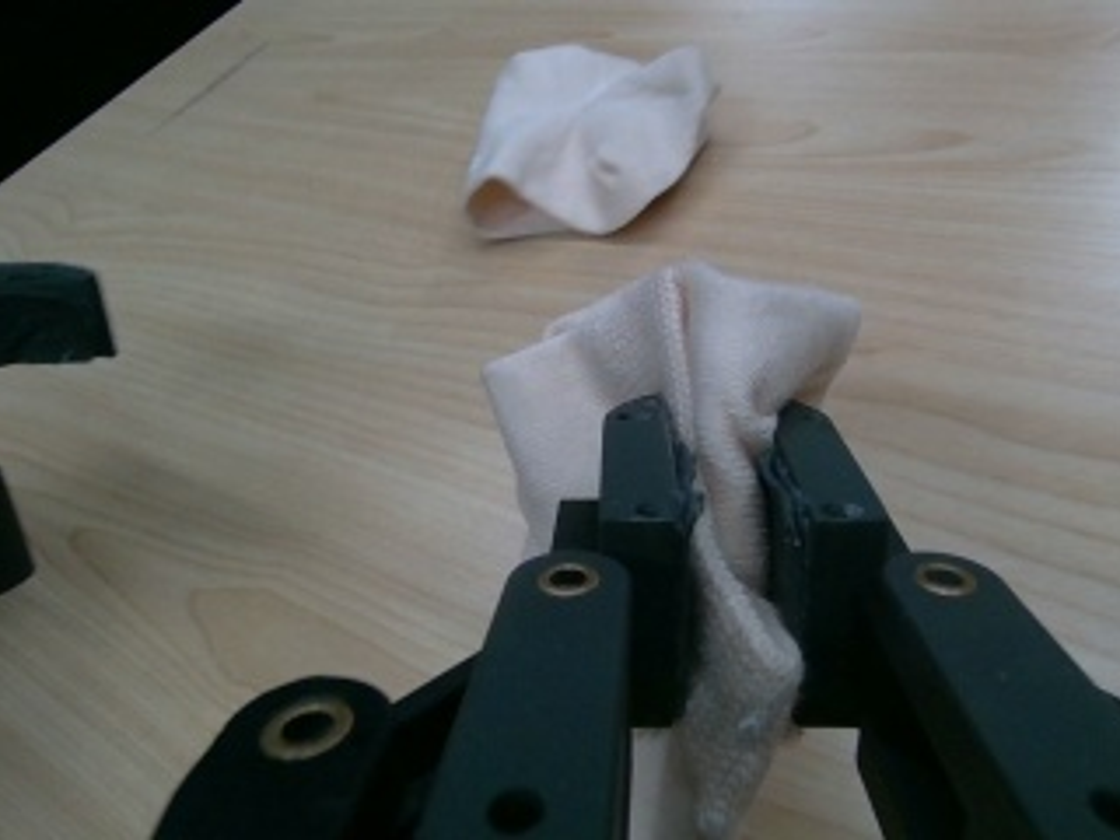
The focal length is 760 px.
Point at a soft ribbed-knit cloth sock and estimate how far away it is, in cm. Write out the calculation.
Location: (593, 141)
Opposite edges: (477, 141), (701, 141)
Size in pixels = 701 - 477 = 224 px
Actual size ≈ 7.9 cm
Distance = focal length · actual size / size in pixels = 760 · 7.9 / 224 = 26.8 cm
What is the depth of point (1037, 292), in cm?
19.9
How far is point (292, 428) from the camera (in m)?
0.236
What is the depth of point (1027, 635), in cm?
6.4
